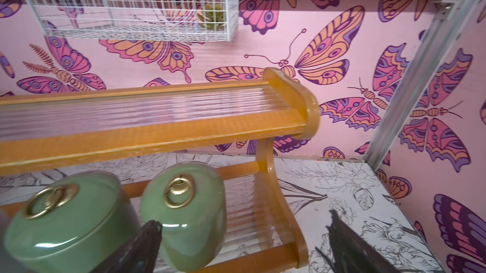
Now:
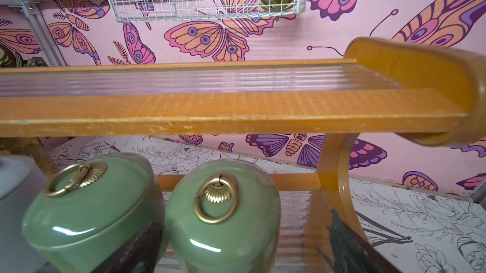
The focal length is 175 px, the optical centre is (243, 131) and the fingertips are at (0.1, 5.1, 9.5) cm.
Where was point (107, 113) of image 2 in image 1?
[94, 147]
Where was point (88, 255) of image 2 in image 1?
[72, 260]
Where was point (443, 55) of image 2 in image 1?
[298, 93]
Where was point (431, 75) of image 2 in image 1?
[295, 101]
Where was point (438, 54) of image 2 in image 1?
[296, 92]
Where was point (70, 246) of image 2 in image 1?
[56, 254]
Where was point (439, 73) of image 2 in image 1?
[298, 102]
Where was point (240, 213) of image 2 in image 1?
[197, 198]
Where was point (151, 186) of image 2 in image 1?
[122, 195]
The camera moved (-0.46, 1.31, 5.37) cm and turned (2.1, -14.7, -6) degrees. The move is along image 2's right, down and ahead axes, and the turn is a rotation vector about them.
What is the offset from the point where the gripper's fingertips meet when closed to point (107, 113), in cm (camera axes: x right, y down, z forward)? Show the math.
Same point in image 1: (94, 147)
Lens distortion: small
Without the rotation = (94, 147) rotated by (-2.1, 14.7, 6) degrees = (157, 139)
Shift in x = 157 − 107 = 50 px
Pixels from centre = 157 − 243 = -86 px
Depth = (focal length × move right − pixels from centre × move ahead) ÷ shift = (175 × (-0.46) − (-86) × 5.37) ÷ 50 = (-80.5 − (-461.82)) ÷ 50 = 381.32 ÷ 50 = 7.6 cm
Right of the camera = (x − centre x) × depth ÷ focal length = (107 − 243) × 7.6 ÷ 175 = -5.9 cm
Down from the camera = (y − centre y) × depth ÷ focal length = (113 − 131) × 7.6 ÷ 175 = -0.8 cm
Offset = (right, down, depth) − fingertips = (-5.9, -0.8, 7.6) − (0.1, 5.1, 9.5) = (-6.0, -5.9, -1.9) cm
Between the fingers? no
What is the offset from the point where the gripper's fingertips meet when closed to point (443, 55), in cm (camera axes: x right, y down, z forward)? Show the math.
Same point in image 1: (298, 93)
Lens distortion: small
Without the rotation = (298, 93) rotated by (-2.1, 14.7, 6) degrees = (356, 104)
Shift in x = 356 − 443 = -87 px
Pixels from centre = 356 − 243 = 113 px
Depth = (focal length × move right − pixels from centre × move ahead) ÷ shift = (175 × (-0.46) − 113 × 5.37) ÷ (-87) = (-80.5 − 606.81) ÷ (-87) = -687.31 ÷ (-87) = 7.9 cm
Right of the camera ≈ 9.1 cm
Down from the camera ≈ -3.2 cm
Offset = (right, down, depth) − fingertips = (9.1, -3.2, 7.9) − (0.1, 5.1, 9.5) = (9.0, -8.3, -1.6) cm
Between the fingers? no
